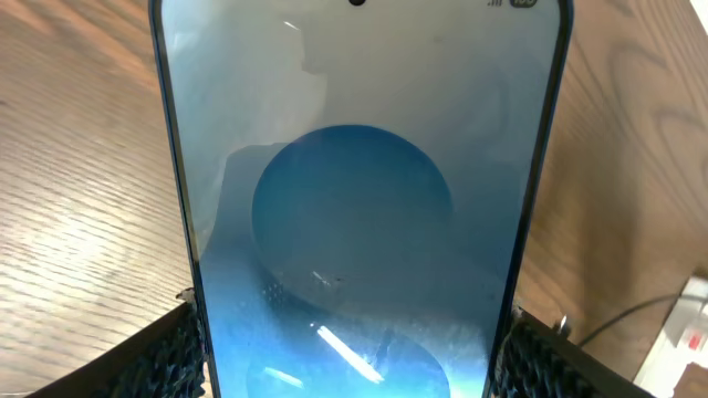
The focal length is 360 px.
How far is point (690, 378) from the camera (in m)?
0.57
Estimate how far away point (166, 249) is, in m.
0.22
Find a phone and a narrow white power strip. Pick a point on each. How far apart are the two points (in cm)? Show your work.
Phone: pixel (360, 108), depth: about 7.1 cm
Narrow white power strip: pixel (679, 348), depth: about 46.4 cm
Gap in the image plane: about 47.1 cm
Depth gap = 46.4 - 7.1 = 39.3 cm
Distance = sqrt(gap in the image plane^2 + depth gap^2) = sqrt(47.1^2 + 39.3^2) = 61.3 cm
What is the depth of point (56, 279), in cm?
20.3
